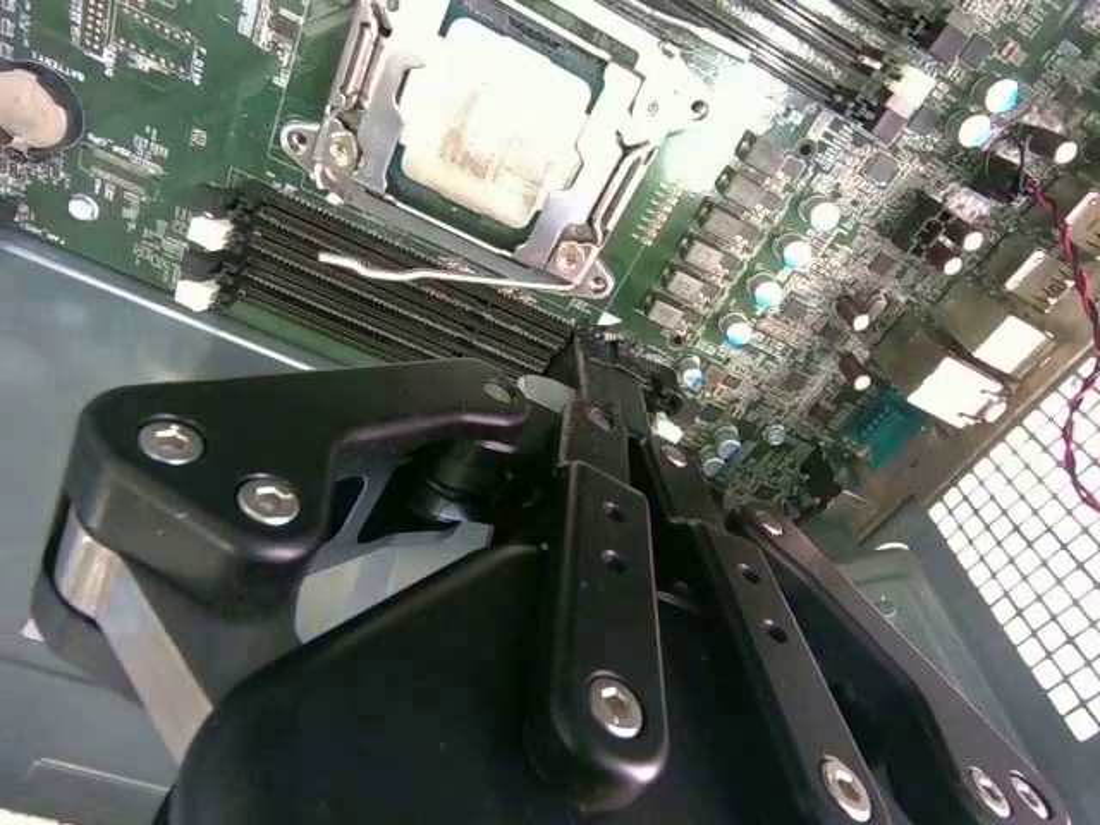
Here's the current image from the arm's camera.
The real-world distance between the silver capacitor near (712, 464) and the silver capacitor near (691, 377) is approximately 36 millimetres.
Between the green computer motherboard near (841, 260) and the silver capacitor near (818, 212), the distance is 23 millimetres.
